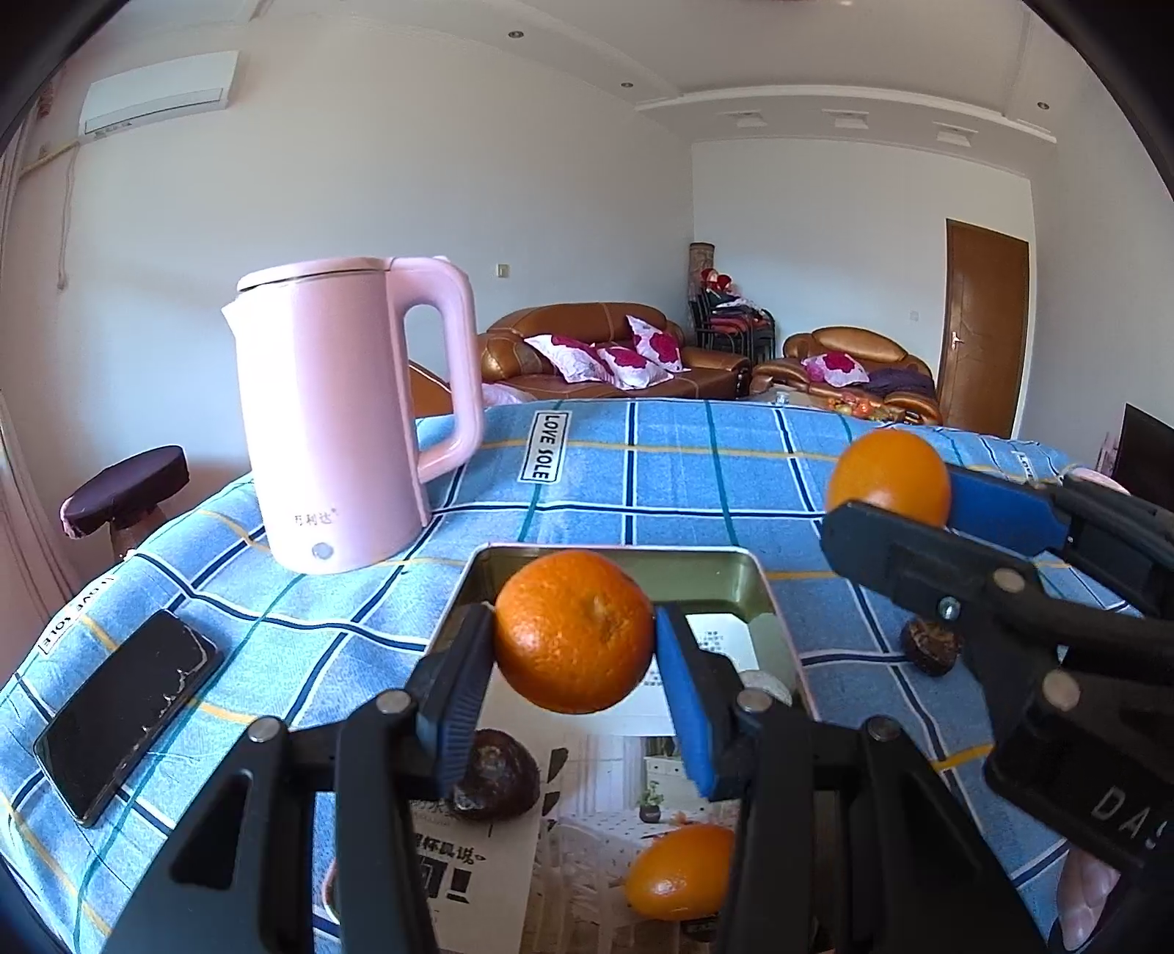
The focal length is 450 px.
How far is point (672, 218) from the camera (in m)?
3.65
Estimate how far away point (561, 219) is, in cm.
272.1
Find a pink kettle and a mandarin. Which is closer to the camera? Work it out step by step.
Pink kettle: pixel (340, 468), depth ≈ 27.1 cm
Mandarin: pixel (572, 643), depth ≈ 10.4 cm
Depths: 10.4 < 27.1
Answer: mandarin
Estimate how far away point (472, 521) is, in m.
0.35
